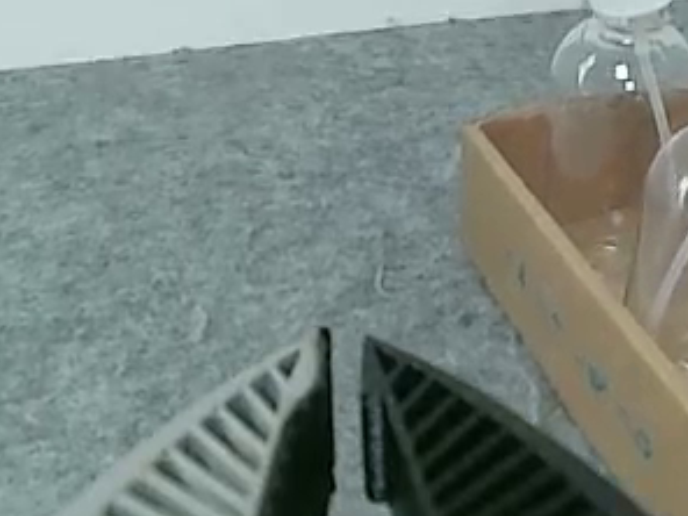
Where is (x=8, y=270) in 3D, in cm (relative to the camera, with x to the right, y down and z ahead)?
(-11.6, 0.4, 38.0)

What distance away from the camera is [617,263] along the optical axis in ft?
1.156

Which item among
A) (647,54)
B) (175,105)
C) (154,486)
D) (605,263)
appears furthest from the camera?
(175,105)

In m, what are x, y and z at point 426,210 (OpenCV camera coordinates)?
(0.031, -0.018, 0.392)

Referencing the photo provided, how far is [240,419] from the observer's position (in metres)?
0.113

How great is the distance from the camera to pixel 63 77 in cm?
48.1

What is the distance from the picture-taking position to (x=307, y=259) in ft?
1.226

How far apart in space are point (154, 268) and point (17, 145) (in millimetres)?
105

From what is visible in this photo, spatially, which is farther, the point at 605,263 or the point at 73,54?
the point at 73,54

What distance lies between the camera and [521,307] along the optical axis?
32.6 cm

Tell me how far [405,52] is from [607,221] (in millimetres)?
159

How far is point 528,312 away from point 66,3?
27.7 centimetres

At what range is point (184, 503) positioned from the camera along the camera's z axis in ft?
0.325

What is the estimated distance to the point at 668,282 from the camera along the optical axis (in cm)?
28.3

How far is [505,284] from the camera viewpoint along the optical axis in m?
0.335

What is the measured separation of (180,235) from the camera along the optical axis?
1.273 ft

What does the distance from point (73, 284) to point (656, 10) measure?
0.710 feet

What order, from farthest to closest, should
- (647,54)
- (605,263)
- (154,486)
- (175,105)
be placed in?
1. (175,105)
2. (605,263)
3. (647,54)
4. (154,486)

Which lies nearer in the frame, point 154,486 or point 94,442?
point 154,486

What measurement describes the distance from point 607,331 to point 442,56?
238 mm

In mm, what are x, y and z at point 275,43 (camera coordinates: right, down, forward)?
(-33, -103, 501)

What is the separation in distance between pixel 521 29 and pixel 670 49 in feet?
0.707
